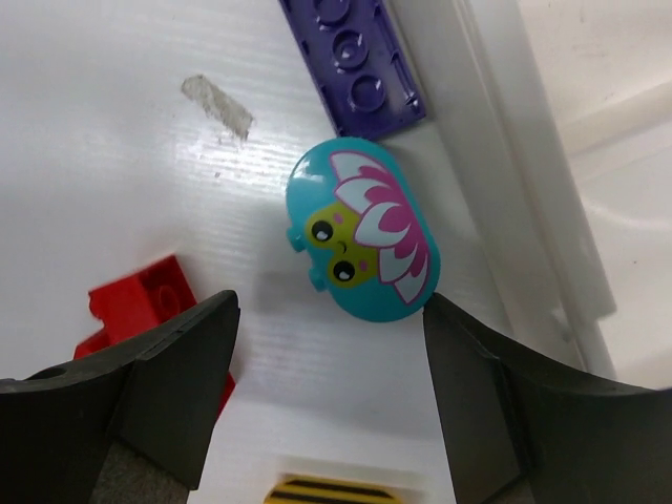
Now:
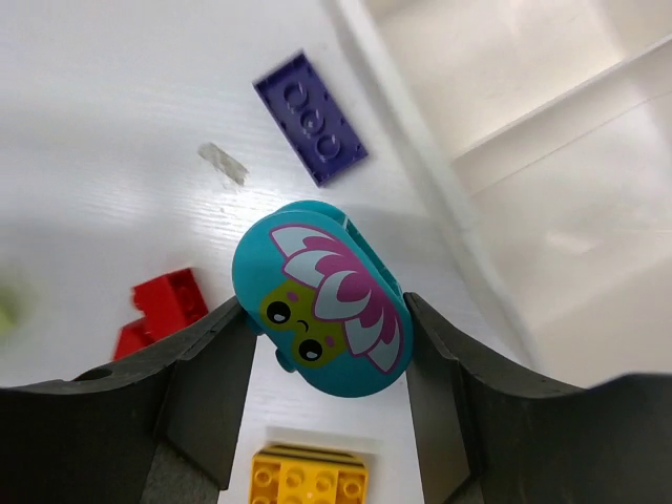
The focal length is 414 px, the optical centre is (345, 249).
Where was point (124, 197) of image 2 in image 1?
[77, 153]
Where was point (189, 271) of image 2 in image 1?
[172, 259]
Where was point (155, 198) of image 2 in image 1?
[122, 156]
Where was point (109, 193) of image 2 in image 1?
[56, 147]
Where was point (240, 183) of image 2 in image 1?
[243, 136]
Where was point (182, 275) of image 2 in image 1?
[160, 268]
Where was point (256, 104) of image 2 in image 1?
[270, 13]
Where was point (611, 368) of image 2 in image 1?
out of view
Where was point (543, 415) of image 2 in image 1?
on the gripper
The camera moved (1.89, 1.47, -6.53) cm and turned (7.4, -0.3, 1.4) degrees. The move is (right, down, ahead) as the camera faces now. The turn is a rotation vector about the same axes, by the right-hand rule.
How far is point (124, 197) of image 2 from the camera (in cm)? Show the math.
Same point in image 1: (77, 153)
Lens distortion: small
Without the rotation = (77, 153) rotated by (-7.4, 0.3, -1.4) degrees = (84, 215)
Parallax in x = 84 − 124 = -40 px
Pixels from centre = 84 − 345 = -261 px
Depth = (focal length × move right − pixels from centre × move ahead) / parallax = (414 × 1.89 − (-261) × (-6.53)) / (-40) = (782.46 − 1704.33) / (-40) = -921.87 / (-40) = 23.0 cm
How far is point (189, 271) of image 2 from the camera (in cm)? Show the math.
Same point in image 1: (172, 259)
Lens distortion: small
Without the rotation = (172, 259) rotated by (-7.4, 0.3, -1.4) degrees = (173, 317)
Parallax in y = 317 − 271 = 46 px
Pixels from centre = 317 − 249 = 68 px
Depth = (focal length × move down − pixels from centre × move ahead) / parallax = (414 × 1.47 − 68 × (-6.53)) / 46 = (608.58 − (-444.04)) / 46 = 1052.62 / 46 = 22.9 cm
